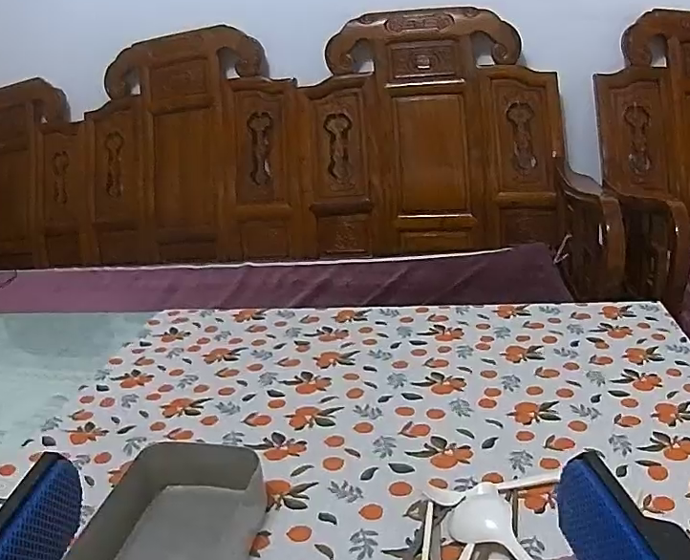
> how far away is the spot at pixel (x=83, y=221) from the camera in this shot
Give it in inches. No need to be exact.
about 68 inches
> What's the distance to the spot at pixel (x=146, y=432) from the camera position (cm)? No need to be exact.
about 64 centimeters
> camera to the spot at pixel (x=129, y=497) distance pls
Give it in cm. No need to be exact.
about 48 centimeters
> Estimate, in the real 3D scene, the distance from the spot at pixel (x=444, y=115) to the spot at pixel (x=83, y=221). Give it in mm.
about 1142 millimeters
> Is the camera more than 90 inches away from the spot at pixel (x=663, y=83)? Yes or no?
no
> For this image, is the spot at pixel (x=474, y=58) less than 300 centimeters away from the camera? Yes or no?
yes
